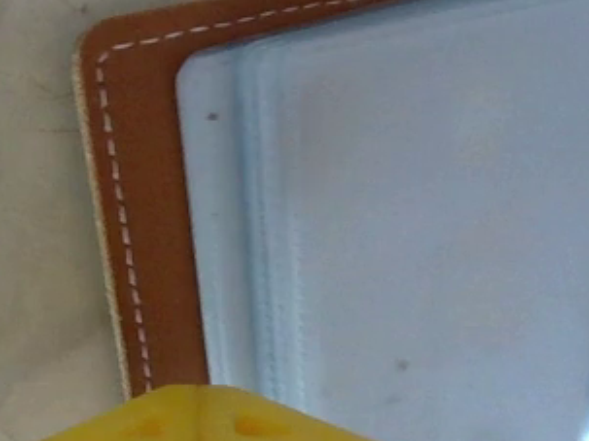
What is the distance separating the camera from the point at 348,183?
3.96 inches

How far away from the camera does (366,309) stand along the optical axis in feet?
0.363

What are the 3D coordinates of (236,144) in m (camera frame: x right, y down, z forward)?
(-0.007, -0.009, 0.092)

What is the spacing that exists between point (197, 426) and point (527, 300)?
2.52 inches

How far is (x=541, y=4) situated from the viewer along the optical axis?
10.1 cm

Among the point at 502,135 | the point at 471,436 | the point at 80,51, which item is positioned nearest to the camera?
the point at 80,51

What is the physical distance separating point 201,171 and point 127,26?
0.020 metres

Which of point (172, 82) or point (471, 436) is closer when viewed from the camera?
point (172, 82)

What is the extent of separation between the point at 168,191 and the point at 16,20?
0.091ft

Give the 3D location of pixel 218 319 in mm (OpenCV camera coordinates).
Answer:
(-10, 13, 104)

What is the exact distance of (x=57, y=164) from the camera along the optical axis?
3.55 inches

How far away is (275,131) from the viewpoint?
92 millimetres

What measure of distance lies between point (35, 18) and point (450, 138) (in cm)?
5.6

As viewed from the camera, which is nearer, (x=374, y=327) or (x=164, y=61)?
(x=164, y=61)

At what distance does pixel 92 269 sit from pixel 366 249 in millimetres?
37

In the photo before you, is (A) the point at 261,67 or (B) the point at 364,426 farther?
(B) the point at 364,426

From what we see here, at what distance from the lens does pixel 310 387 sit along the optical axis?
113mm

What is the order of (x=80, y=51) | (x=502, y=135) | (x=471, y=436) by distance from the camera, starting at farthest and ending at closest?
(x=471, y=436) → (x=502, y=135) → (x=80, y=51)

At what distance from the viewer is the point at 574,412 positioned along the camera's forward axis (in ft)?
0.467

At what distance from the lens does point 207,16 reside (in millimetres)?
87

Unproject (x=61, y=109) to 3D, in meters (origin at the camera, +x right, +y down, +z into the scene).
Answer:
(-0.028, -0.013, 0.087)

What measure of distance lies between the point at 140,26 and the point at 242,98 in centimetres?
1.5

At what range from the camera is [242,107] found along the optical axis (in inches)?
3.54
